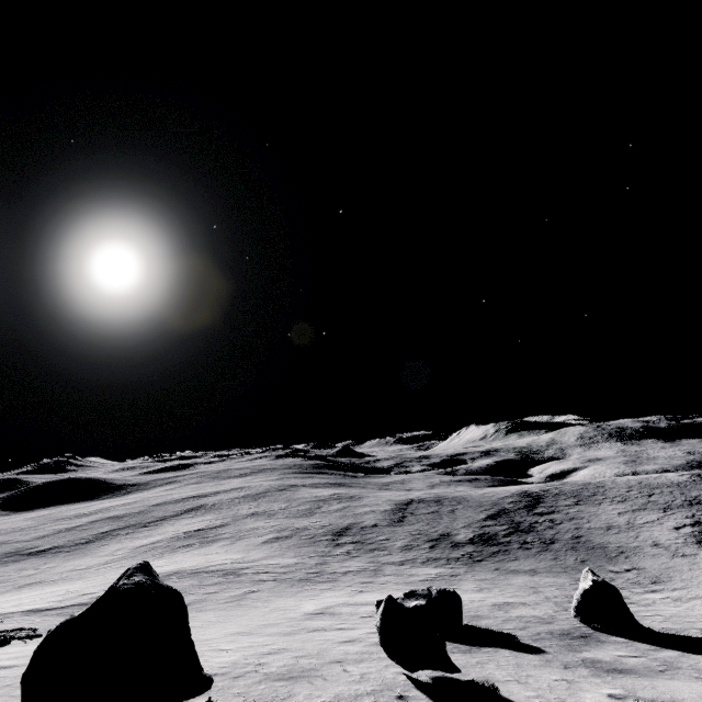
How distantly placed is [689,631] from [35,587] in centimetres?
4774

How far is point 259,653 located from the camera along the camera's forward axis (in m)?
10.8

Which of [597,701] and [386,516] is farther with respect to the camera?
[386,516]

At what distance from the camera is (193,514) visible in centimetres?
6425

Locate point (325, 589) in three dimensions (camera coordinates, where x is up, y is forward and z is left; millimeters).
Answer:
(-14932, 21969, 1613)

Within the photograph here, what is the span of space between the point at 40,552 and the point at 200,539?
87.3 ft

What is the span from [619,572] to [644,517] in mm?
17729

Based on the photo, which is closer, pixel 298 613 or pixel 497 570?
pixel 298 613

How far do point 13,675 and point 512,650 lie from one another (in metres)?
14.4

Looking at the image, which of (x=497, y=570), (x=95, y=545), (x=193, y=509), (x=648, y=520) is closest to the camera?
(x=497, y=570)

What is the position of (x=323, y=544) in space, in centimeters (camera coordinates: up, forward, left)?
(-2036, 3691, 294)

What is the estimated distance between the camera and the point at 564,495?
52719 millimetres

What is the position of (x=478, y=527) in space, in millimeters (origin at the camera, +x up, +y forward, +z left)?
(-20533, 40938, -14904)

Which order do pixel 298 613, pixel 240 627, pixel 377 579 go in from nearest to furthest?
pixel 240 627, pixel 298 613, pixel 377 579

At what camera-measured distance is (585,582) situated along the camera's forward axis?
15.8 m

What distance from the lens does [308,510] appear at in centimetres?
5603

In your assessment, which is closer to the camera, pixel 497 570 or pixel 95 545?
pixel 497 570

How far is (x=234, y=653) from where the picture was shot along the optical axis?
1079 cm

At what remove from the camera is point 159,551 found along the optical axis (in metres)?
42.2

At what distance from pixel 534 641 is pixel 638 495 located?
5011 centimetres

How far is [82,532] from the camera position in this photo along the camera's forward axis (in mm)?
60812

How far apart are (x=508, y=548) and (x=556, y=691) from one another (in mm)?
29058

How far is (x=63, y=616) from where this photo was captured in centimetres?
1756
